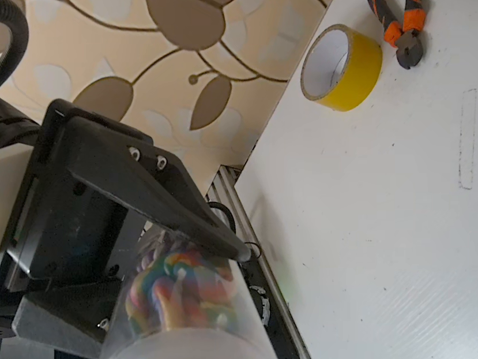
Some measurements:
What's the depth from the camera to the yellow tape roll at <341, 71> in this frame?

490 millimeters.

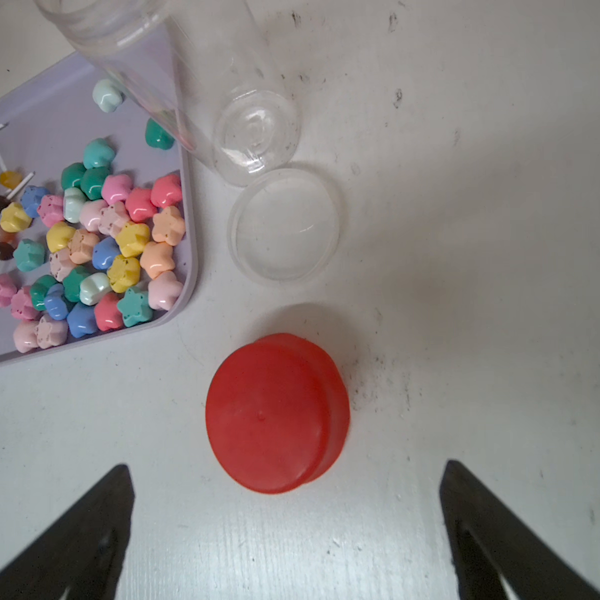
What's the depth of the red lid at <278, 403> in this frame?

157 millimeters.

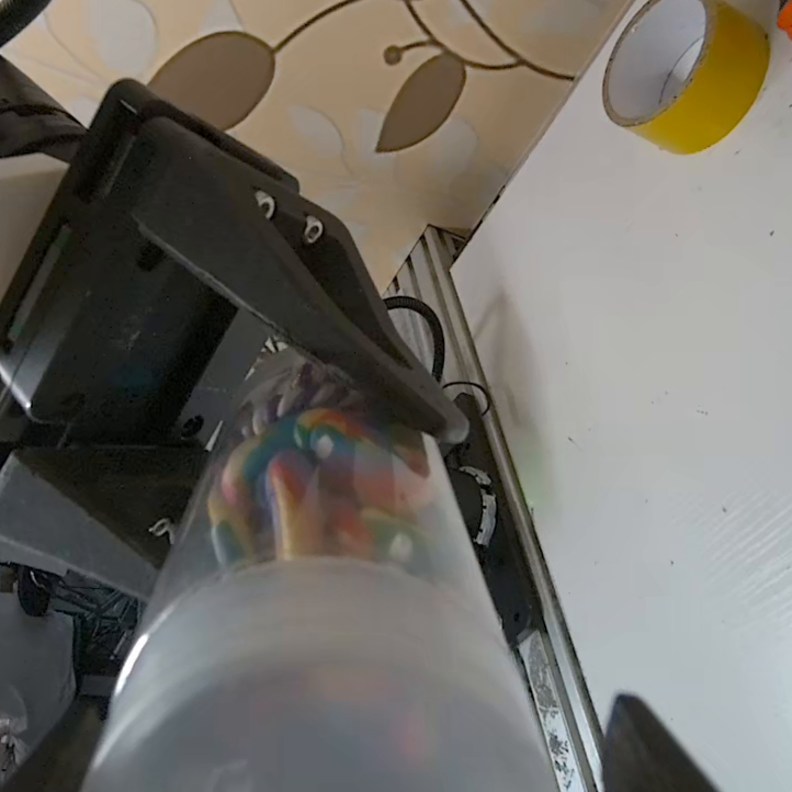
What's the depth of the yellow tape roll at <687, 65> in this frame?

477 millimeters.

